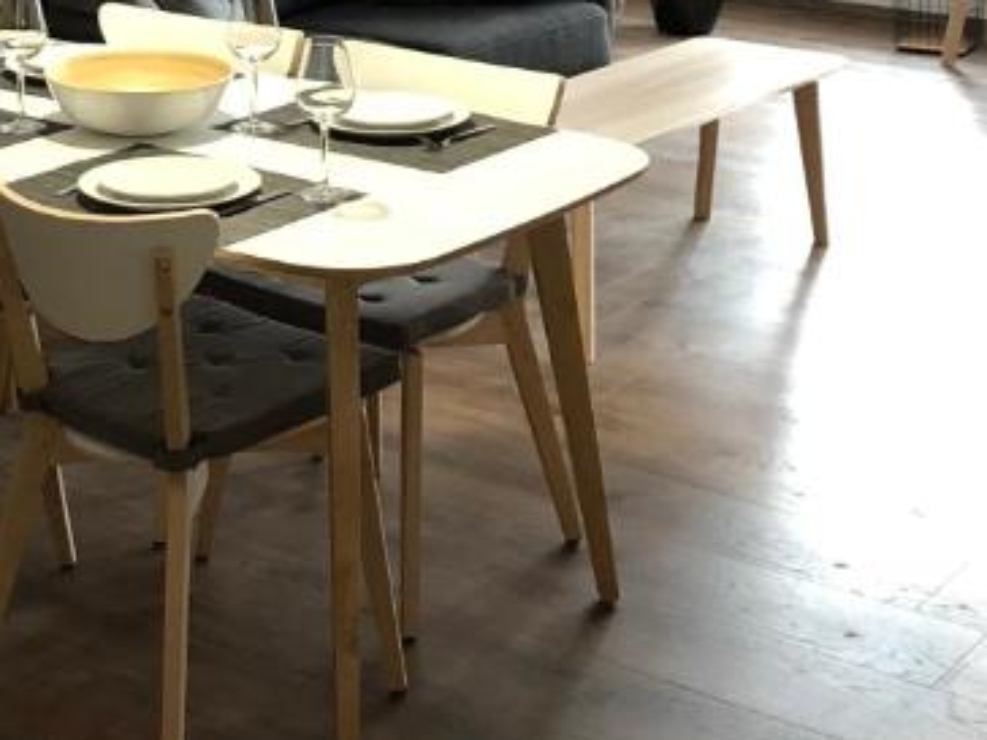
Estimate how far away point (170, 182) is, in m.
2.973
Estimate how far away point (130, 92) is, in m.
3.252
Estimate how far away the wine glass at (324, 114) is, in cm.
309.8
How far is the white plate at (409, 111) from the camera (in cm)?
330.9
